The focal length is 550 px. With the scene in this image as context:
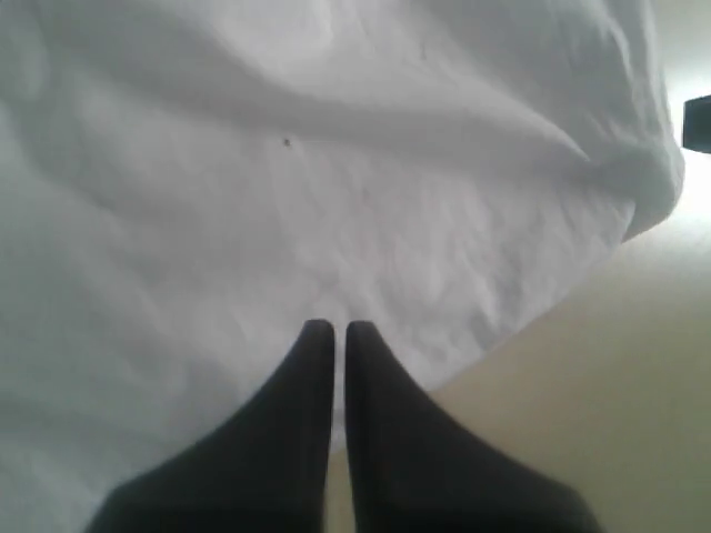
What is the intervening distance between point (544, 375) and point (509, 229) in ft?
0.26

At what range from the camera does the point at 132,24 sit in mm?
172

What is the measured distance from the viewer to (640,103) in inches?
12.25

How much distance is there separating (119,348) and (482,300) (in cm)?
15.6

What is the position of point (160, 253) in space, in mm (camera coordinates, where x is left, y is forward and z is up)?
(60, 170, -4)

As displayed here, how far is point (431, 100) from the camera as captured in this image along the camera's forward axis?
246 mm

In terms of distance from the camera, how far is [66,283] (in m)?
0.16

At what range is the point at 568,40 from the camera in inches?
11.17

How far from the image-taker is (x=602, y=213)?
301 mm

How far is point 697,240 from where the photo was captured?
1.296 feet

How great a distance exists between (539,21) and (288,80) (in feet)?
0.48

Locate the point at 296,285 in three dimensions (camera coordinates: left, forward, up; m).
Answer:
(0.021, 0.197, -0.016)

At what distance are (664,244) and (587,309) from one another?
0.10m

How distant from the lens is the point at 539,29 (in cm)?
27.8

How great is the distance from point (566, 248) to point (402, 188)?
0.11 m

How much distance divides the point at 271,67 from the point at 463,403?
6.52 inches

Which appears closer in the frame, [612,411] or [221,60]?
[221,60]

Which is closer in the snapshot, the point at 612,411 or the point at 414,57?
the point at 414,57

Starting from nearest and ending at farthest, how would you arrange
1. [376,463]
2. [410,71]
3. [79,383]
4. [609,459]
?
1. [376,463]
2. [79,383]
3. [410,71]
4. [609,459]

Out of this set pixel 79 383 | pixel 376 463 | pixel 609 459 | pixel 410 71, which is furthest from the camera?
pixel 609 459

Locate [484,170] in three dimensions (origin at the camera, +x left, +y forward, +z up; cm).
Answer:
(-6.3, 26.2, 3.4)

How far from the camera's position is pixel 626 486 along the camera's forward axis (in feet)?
1.04

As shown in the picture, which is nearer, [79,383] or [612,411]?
[79,383]
